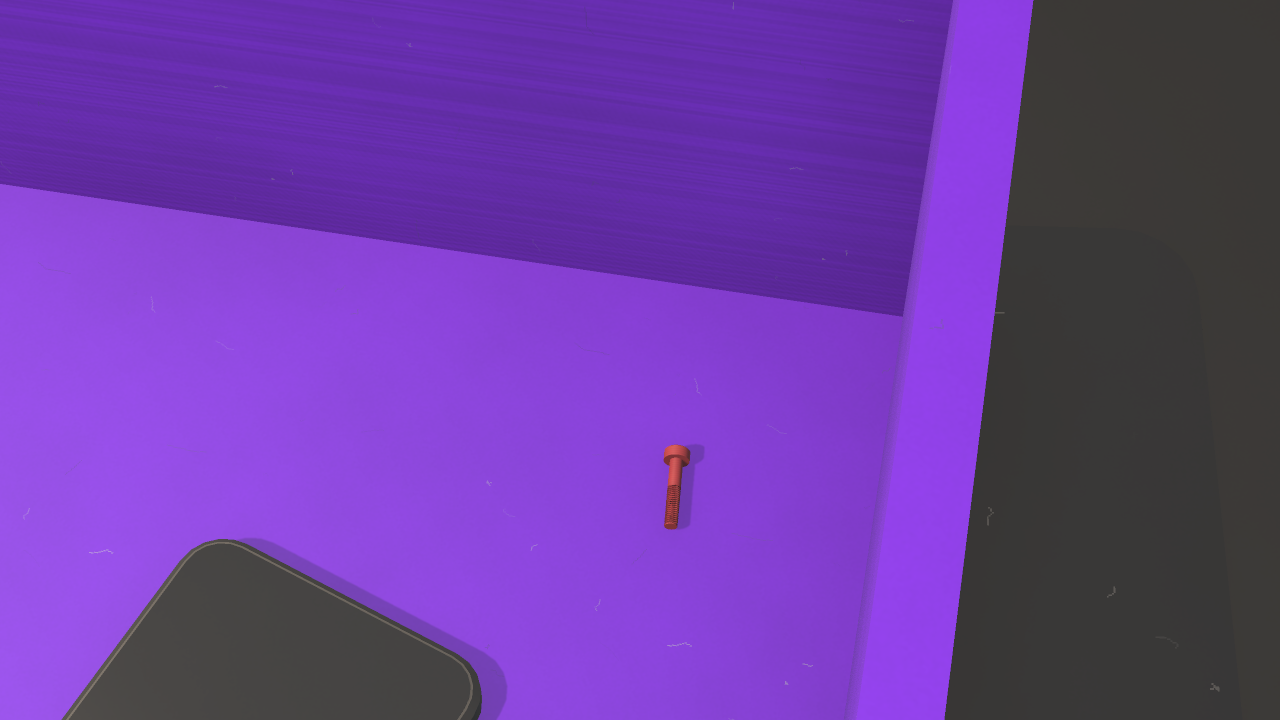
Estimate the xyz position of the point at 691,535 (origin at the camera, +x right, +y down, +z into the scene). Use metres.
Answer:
(0.011, 0.038, 0.547)

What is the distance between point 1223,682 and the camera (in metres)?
0.532

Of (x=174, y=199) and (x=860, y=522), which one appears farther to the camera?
(x=174, y=199)

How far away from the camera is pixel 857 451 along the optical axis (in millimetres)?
558

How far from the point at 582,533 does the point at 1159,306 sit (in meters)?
0.144

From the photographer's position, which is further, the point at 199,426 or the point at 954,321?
the point at 199,426

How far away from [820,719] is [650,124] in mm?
129

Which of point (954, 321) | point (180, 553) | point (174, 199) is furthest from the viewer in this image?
point (174, 199)

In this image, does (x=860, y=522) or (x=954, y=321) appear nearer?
(x=954, y=321)

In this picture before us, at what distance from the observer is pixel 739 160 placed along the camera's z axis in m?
0.539

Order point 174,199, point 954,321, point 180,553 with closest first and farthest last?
point 954,321, point 180,553, point 174,199

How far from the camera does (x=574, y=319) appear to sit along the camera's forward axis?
577 millimetres

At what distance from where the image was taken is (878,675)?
0.955ft

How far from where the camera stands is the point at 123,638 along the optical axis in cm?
52.6

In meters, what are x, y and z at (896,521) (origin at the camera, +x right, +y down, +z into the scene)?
(0.030, 0.019, 0.302)

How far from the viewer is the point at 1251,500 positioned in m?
0.556

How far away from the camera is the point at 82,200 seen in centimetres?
59.4

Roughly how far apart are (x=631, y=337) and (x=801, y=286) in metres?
0.040

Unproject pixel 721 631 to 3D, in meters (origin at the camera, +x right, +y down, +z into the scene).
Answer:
(0.017, 0.057, 0.535)

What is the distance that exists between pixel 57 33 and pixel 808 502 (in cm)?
19.0

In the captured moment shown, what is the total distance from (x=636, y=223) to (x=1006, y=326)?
8.8cm

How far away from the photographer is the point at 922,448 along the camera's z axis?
0.307 meters

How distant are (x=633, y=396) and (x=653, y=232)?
3.7 centimetres
